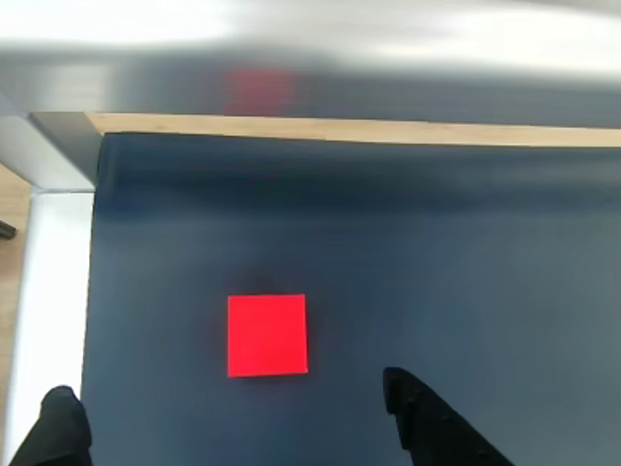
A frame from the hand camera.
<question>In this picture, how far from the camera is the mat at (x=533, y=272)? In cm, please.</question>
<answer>Maybe 20.4 centimeters.</answer>
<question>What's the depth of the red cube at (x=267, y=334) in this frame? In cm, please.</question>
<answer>Roughly 14.8 centimeters from the viewpoint.</answer>
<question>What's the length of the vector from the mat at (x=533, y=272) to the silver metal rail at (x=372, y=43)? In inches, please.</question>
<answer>6.0 inches</answer>
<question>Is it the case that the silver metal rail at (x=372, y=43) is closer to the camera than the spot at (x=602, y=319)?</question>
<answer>yes</answer>
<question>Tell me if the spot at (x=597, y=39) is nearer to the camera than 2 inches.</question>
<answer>no</answer>
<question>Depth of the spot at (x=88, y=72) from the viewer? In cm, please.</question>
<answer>Looks like 11.3 centimeters.</answer>
